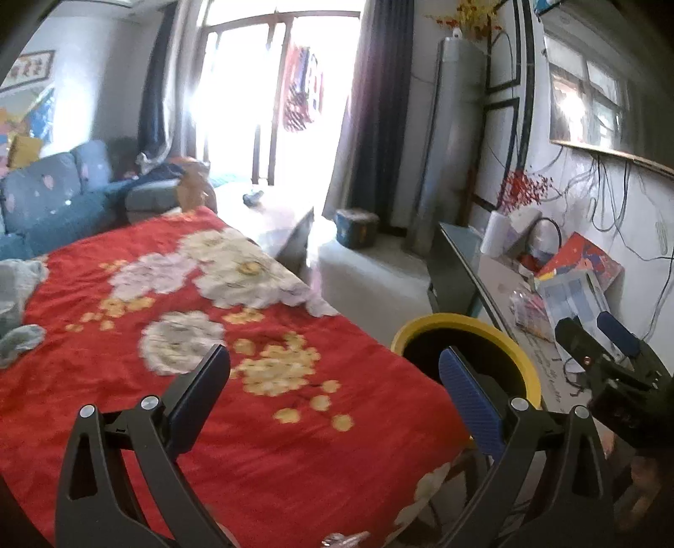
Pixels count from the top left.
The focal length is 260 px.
From the viewpoint of this photo, the red floral blanket @ column 149, row 383 is 0.19 m away.
From where the picture was taken, the spot at column 258, row 345 is about 0.27 m away.
The camera's distance to the spot at column 259, row 178 comes out to 2.44 m.
Of the spot at column 239, row 209 and the spot at column 172, row 295, nearest the camera position is the spot at column 172, row 295.
From where the picture was taken, the spot at column 395, row 409 is about 0.21 m away.
The distance separating the red floral blanket @ column 149, row 383 and the spot at column 259, row 178 is roughly 2.57 m.
